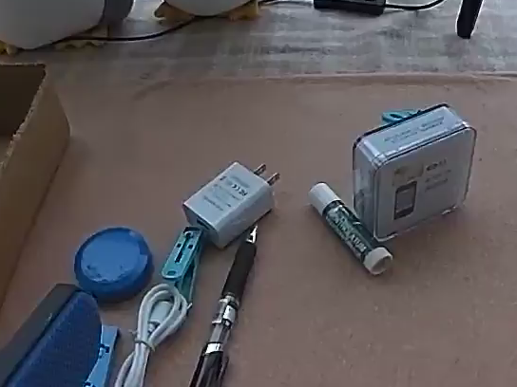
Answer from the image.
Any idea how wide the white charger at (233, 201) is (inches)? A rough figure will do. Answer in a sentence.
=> The white charger at (233, 201) measures 2 inches across.
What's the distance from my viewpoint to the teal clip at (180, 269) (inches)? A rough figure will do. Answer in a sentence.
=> The teal clip at (180, 269) sits 12 inches from the camera.
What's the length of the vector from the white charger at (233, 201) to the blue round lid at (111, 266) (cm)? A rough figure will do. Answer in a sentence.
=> The distance of the white charger at (233, 201) from the blue round lid at (111, 266) is about 9 centimetres.
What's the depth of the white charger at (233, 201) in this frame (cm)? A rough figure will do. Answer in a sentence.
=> The white charger at (233, 201) appears at a camera distance of 35 centimetres.
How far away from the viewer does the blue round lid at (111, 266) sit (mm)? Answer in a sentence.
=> From where the picture was taken, the blue round lid at (111, 266) is about 328 millimetres away.
